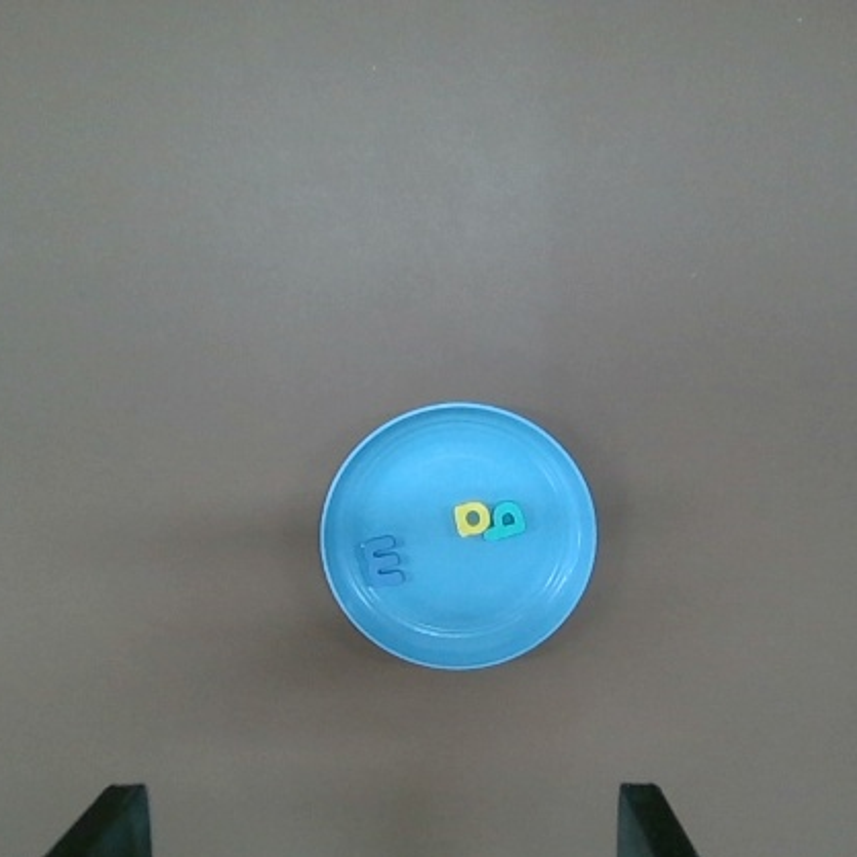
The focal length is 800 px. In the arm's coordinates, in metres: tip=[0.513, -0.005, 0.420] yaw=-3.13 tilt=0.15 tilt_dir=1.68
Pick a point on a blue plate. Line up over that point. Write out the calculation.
Blue plate: at (462, 534)
Where the gripper would land: (413, 447)
Offset right in the image ≈ 0.034 m
Offset up in the image ≈ -0.064 m
Image right, in the arm's axes = (cos(yaw), sin(yaw)) = (cos(-3.13), sin(-3.13)) = (-1.000, -0.012)
Image up, in the arm's axes = (-sin(yaw), cos(yaw)) = (0.012, -1.000)
Move = offset right * image right + offset up * image up = 0.034 * (-1.000, -0.012) + (-0.064) * (0.012, -1.000) = (-0.035, 0.064) m
New position = tip + move = (0.513, -0.005) + (-0.035, 0.064) = (0.478, 0.059) m
Distance to move = sqrt((-0.035)^2 + 0.064^2) = 0.073 m
Lined up to begin with (within 0.02 m)? 0.073 >= 0.02, so no
